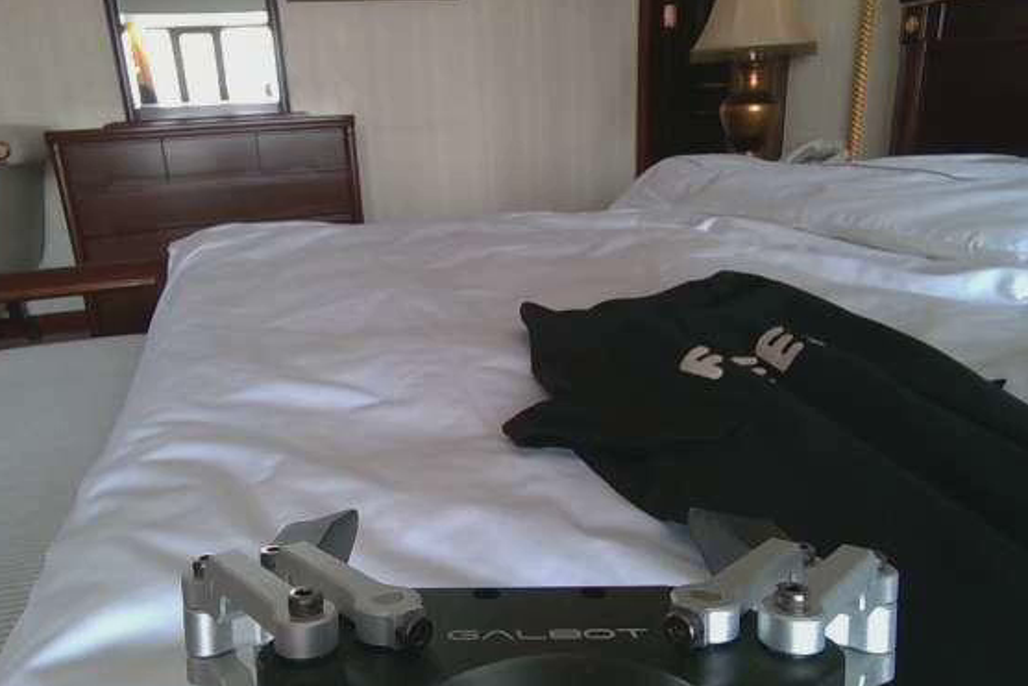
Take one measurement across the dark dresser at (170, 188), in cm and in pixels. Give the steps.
Actual span ~ 114.5 cm
Edges: (63, 198), (358, 172)
Span in pixels = sqrt((358 - 63)**2 + (198 - 172)**2) = 296 px
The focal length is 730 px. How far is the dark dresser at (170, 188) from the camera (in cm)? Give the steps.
Depth = focal length * actual span / span in pixels = 730 * 114.5 / 296 = 282.4 cm
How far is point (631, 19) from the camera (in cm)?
375.2
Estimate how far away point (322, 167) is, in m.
3.06
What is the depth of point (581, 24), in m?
3.68
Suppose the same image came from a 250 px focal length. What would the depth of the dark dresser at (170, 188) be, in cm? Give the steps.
Depth = focal length * actual span / span in pixels = 250 * 114.5 / 296 = 96.7 cm
